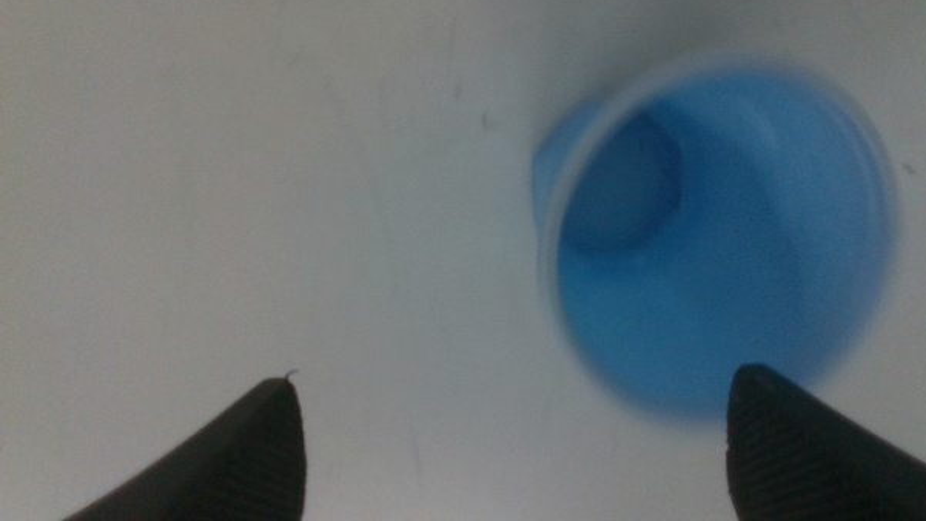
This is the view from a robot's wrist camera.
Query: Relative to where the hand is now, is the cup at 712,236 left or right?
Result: Looks like right.
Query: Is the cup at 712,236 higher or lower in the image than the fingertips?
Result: The cup at 712,236 is higher in the image.
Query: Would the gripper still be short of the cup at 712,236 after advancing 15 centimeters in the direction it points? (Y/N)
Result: N.
